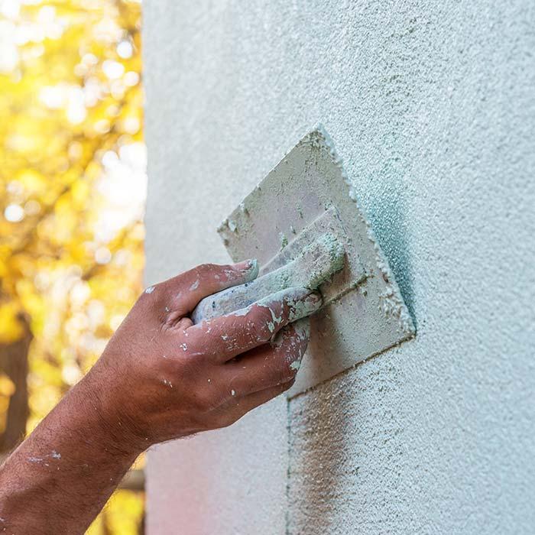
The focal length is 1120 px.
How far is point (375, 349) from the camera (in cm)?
72.2
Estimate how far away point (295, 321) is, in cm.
75.5
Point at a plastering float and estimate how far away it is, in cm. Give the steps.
Position in the image: (316, 257)
Opposite edges: (277, 165), (359, 360)
Apparent span = sqrt((359 - 277)^2 + (360 - 165)^2) = 212 px
Actual span ≈ 14.0 cm
Depth = focal length * actual span / apparent span = 1120 * 14.0 / 212 = 74.0 cm
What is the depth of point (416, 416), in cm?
67.3
